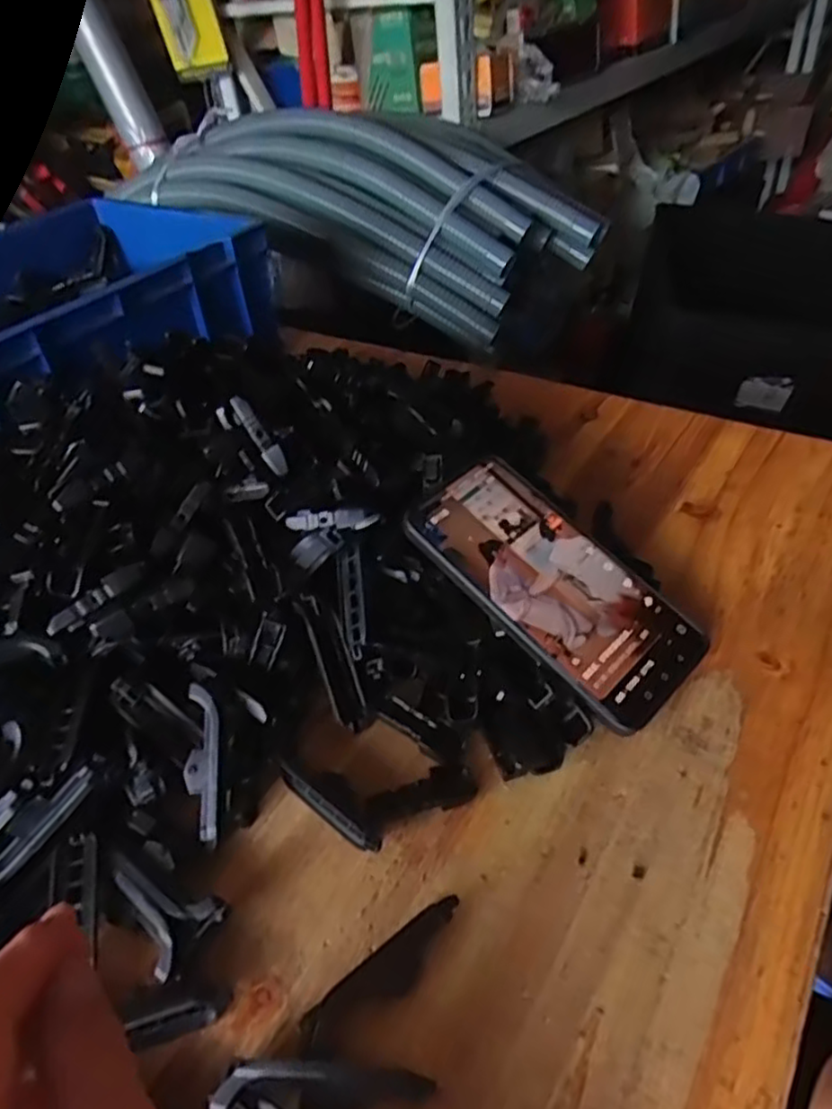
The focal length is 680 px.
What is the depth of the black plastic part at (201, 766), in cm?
31.4
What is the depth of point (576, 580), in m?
0.360
